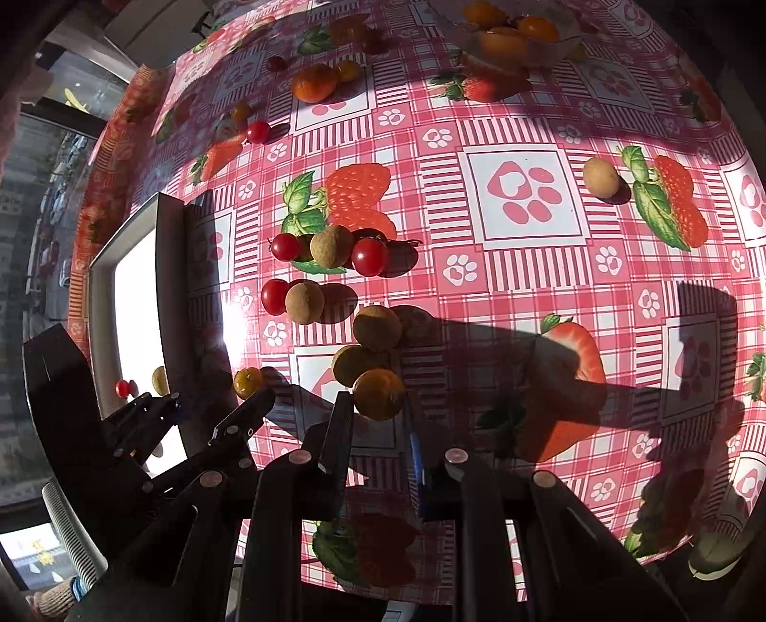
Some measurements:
Q: If the camera were focused on the round tan fruit seen at 304,303, would switching to the orange seen at 378,389 mean focusing farther away?
A: No.
Q: Suppose someone stood far beyond both objects, looking straight back toward the camera. Which would be farther from them, the round tan fruit seen at 304,303 or the orange seen at 378,389?
A: The orange.
